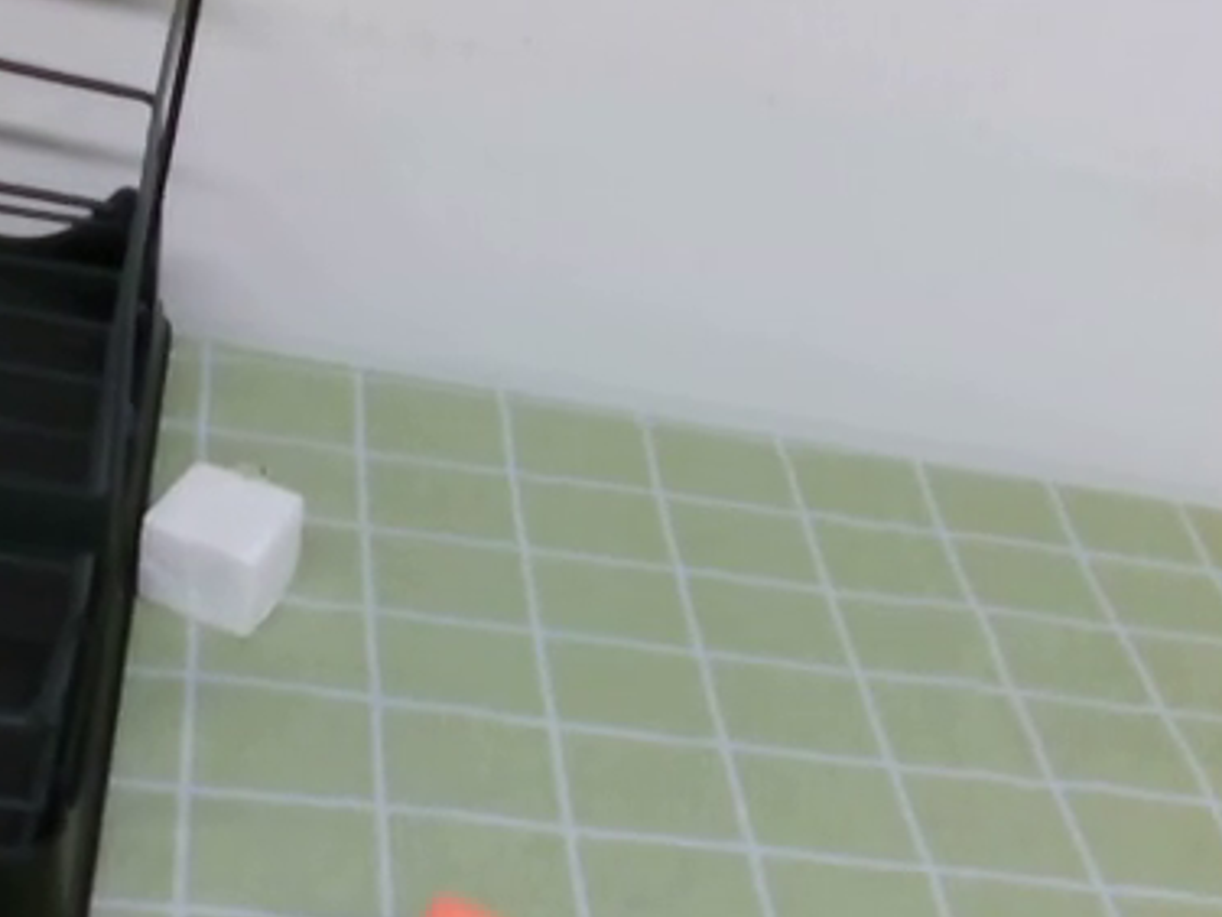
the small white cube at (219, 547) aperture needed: 4.6 centimeters
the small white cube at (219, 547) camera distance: 55.8 centimeters
